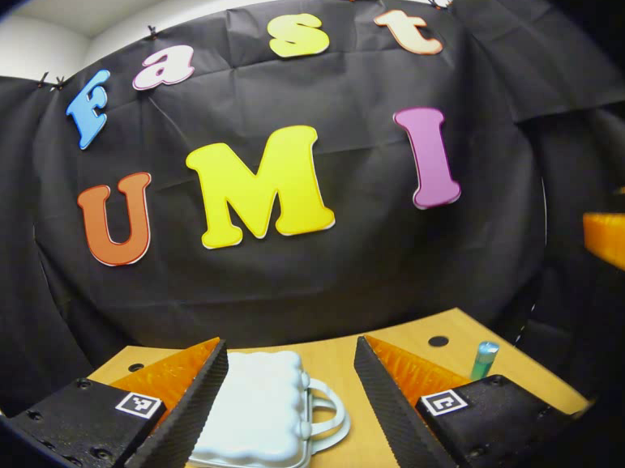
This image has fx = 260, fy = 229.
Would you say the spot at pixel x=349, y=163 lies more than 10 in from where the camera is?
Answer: yes
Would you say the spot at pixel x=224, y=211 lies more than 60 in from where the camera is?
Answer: no
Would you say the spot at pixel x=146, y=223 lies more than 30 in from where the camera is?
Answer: no
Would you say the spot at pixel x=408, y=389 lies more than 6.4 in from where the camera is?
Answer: no
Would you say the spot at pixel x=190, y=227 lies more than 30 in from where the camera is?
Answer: no
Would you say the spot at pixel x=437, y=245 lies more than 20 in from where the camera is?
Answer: yes
